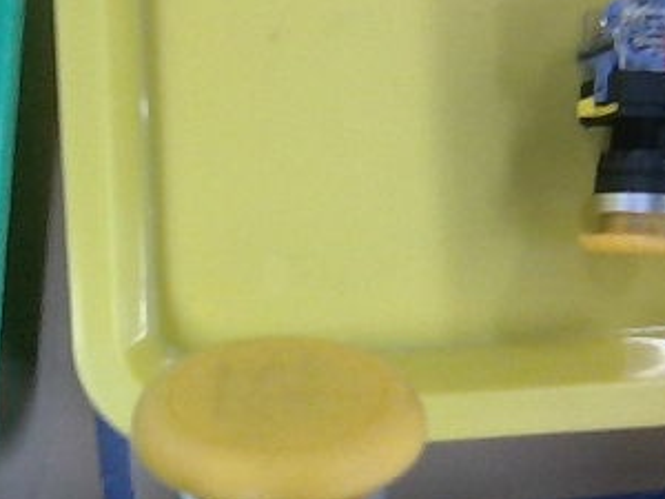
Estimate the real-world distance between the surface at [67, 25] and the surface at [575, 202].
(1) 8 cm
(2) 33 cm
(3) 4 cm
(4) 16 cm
4
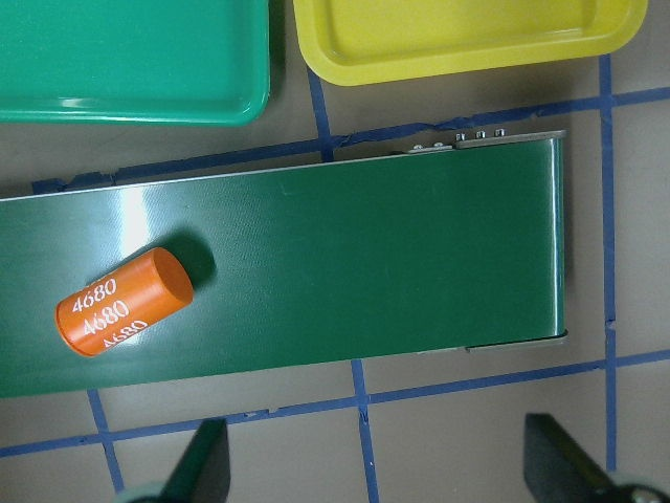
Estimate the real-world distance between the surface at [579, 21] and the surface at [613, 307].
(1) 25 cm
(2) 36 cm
1
